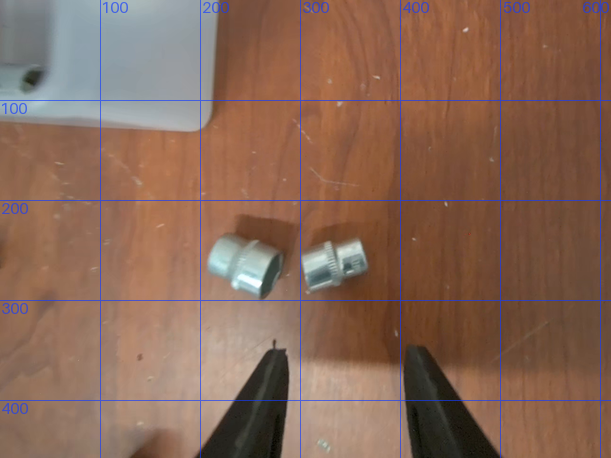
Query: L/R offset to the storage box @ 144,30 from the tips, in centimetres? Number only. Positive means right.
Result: -5.4
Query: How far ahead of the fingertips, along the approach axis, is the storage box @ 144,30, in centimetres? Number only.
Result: 2.8
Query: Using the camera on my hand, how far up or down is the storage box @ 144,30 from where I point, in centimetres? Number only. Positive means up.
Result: 8.5
